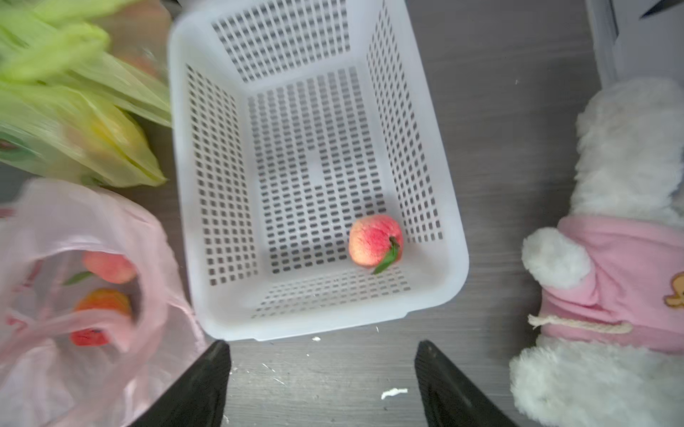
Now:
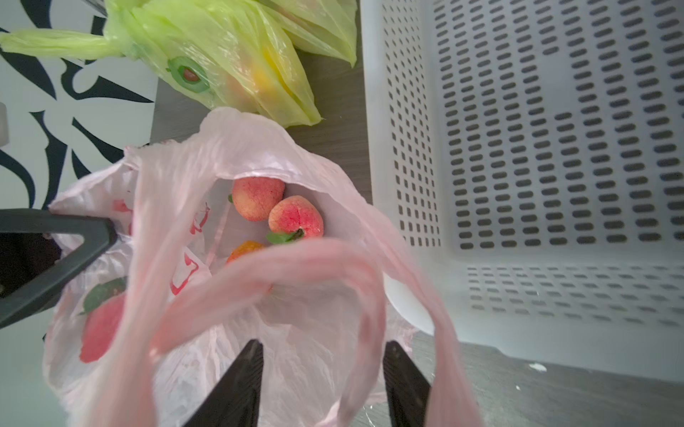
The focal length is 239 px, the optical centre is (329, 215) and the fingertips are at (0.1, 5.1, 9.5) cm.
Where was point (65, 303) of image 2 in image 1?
out of view
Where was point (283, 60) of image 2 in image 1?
[117, 136]
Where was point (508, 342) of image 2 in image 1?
[262, 333]
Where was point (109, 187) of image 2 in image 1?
out of view
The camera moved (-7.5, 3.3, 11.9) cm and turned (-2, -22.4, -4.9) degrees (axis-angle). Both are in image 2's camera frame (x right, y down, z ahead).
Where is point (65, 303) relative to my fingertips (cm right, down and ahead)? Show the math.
Same point in image 1: out of view, so can't triangulate
Estimated depth ≈ 14.5 cm
Right of the camera ≈ -16.1 cm
Down from the camera ≈ 5.0 cm
From the fingertips = (right, down, depth) - fingertips = (-16.1, 5.0, 14.5) - (0.1, 5.1, 9.5) = (-16.2, -0.1, 5.0) cm
Would the fingertips close on that exact spot? no
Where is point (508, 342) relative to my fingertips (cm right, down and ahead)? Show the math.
Same point in image 1: (262, 333)
Lens distortion: small
Corrected for the turn = (262, 333) rotated by (2, 22.4, 4.9) degrees = (348, 317)
Disparity in x = 348 - 508 = -160 px
Pixels from centre = 348 - 329 = 19 px
Depth = (focal length × move right - pixels from centre × move ahead) / disparity = (239 × (-7.5) - 19 × 11.9) / (-160) = (-1792.5 - 226.1) / (-160) = -2018.6 / (-160) = 12.6 cm
Right of the camera ≈ 9.5 cm
Down from the camera ≈ 6.2 cm
From the fingertips = (right, down, depth) - fingertips = (9.5, 6.2, 12.6) - (0.1, 5.1, 9.5) = (9.4, 1.1, 3.1) cm
Would the fingertips close on that exact spot? no
